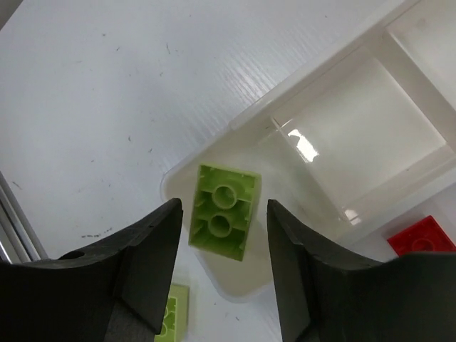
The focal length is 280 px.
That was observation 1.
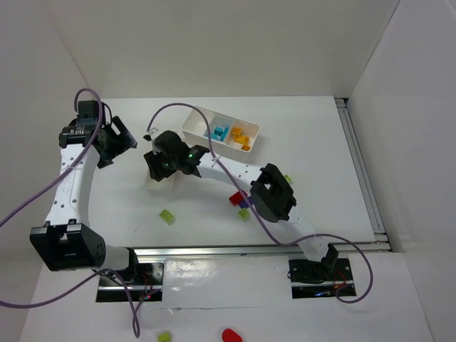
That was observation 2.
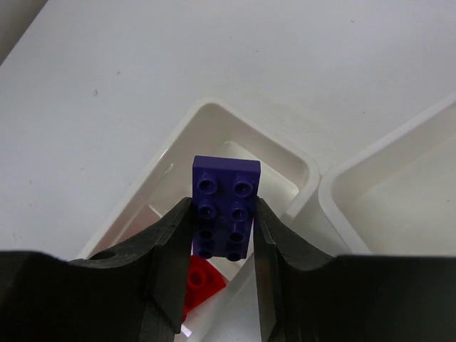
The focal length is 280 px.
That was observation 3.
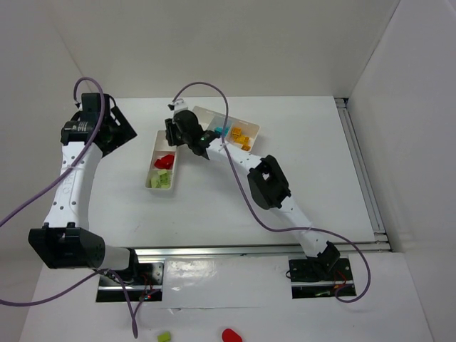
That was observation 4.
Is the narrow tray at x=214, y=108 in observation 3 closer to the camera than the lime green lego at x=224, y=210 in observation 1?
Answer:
no
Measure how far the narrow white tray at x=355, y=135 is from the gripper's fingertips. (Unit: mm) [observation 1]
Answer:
119 mm
